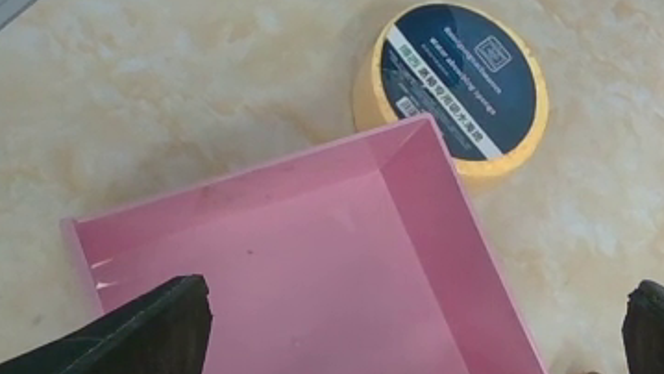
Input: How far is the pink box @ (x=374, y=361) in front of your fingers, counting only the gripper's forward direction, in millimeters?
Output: About 94 mm along the axis.
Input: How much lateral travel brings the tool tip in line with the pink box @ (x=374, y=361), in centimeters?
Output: Should be 1.8 cm left.
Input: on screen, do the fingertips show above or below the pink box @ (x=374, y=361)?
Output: The fingertips appear above the pink box @ (x=374, y=361) in the 2D image.
